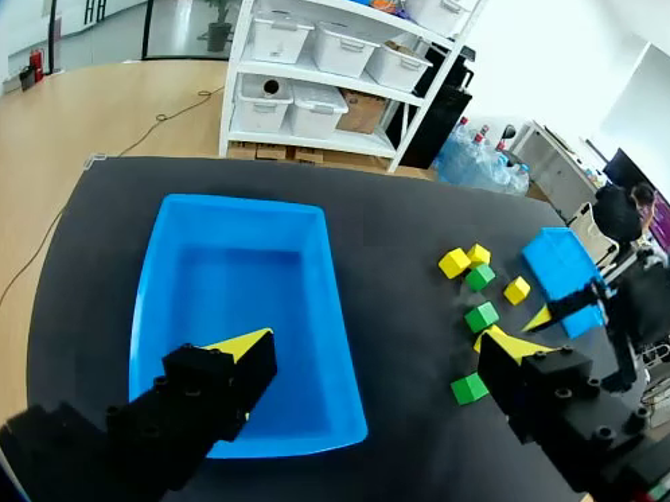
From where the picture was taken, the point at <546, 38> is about 1348 mm away.
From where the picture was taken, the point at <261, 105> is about 1345 mm away.
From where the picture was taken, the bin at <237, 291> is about 288 mm away.
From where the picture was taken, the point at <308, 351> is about 271 mm away.
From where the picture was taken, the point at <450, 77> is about 1502 mm away.
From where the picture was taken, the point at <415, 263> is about 393 mm away.
